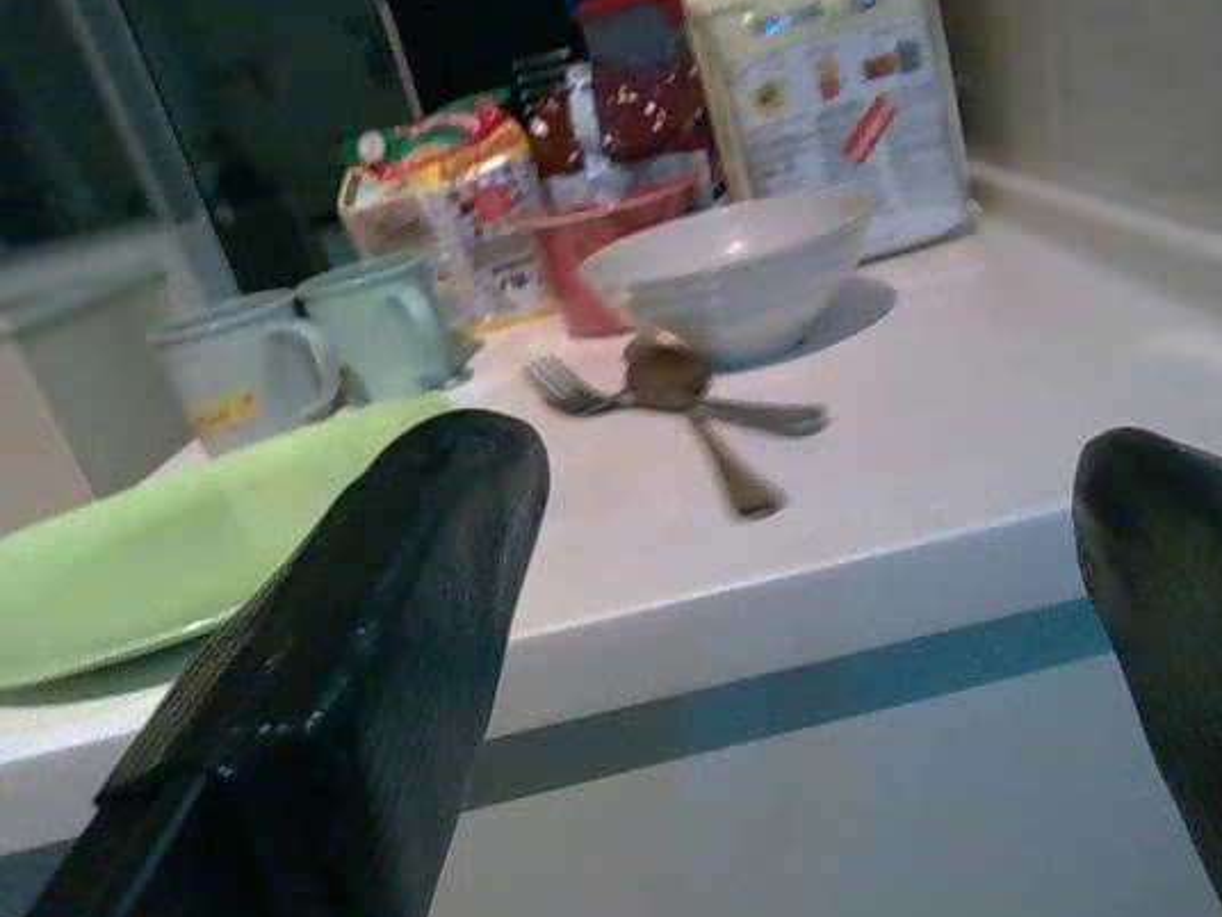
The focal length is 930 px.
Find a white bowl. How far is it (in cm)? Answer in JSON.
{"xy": [737, 279], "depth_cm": 43.0}
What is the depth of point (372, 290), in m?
0.547
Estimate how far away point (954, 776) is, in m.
0.344
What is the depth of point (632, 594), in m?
0.306
